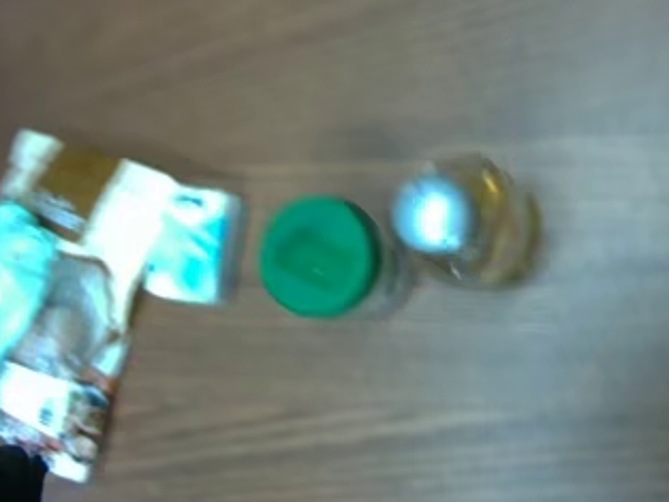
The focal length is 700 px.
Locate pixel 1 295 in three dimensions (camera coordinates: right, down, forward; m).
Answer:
(-0.220, 0.029, 0.485)

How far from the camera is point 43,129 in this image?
1.832 ft

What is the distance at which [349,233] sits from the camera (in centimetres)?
36.5

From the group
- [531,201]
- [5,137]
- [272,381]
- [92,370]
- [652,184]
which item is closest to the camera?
[652,184]

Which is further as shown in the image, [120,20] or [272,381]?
[120,20]

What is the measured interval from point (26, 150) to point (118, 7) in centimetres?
12.8

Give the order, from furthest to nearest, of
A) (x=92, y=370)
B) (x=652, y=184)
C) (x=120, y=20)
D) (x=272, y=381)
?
(x=120, y=20) > (x=92, y=370) > (x=272, y=381) > (x=652, y=184)

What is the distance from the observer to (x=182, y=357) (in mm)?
499

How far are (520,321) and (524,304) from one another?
11mm

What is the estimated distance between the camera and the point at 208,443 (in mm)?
487

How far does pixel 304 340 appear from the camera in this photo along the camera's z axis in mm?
463

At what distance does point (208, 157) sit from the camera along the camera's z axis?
498 mm

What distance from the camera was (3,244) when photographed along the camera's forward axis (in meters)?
0.483

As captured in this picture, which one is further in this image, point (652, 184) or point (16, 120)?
point (16, 120)

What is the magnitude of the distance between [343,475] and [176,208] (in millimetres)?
206

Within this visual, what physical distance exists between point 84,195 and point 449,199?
0.318 meters

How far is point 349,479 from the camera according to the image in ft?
1.460

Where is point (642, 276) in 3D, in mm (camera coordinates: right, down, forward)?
(176, 15, 380)

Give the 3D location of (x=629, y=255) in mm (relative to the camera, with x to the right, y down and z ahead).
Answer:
(170, 3, 383)

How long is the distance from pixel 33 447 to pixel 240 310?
17.6 cm

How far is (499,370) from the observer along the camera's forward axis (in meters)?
0.410

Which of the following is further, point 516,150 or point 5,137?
point 5,137

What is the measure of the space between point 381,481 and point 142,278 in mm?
215
